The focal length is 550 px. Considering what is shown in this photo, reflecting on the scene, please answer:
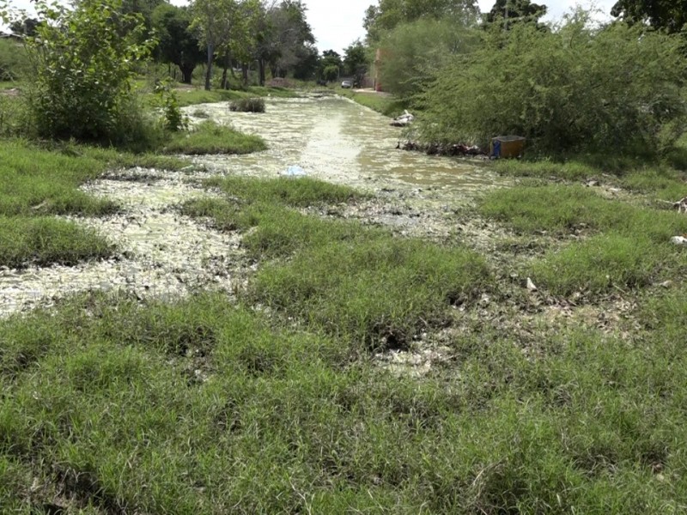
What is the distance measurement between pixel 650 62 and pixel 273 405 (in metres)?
12.3

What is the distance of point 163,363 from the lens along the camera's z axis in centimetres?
319

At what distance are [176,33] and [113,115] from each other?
103ft

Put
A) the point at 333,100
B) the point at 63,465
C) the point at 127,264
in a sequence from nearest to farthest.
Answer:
1. the point at 63,465
2. the point at 127,264
3. the point at 333,100

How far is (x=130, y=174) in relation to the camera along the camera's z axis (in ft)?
28.1

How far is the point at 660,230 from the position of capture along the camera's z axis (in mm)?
6191

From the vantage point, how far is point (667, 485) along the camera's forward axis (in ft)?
7.65

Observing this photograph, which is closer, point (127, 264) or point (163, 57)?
point (127, 264)

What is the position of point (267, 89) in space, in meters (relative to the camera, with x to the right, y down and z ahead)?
(-6.00, -13.25, 43.25)

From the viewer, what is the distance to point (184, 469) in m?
2.31

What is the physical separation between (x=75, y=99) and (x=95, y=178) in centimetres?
306

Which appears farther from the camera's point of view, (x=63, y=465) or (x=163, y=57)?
(x=163, y=57)

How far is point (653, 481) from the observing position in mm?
2350

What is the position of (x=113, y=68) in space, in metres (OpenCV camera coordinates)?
(-4.48, -3.69, 10.68)

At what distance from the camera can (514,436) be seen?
2480 millimetres

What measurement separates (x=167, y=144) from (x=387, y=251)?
7.83 m

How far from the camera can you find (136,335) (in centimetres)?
346

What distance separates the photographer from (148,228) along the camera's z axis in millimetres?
5938

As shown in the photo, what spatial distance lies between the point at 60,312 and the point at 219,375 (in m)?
1.33

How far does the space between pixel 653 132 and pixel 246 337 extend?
11884 millimetres

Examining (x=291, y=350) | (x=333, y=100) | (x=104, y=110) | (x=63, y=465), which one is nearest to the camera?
(x=63, y=465)

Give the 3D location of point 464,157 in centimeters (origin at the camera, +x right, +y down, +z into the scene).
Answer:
(285, -236, 1295)

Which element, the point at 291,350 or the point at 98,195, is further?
the point at 98,195
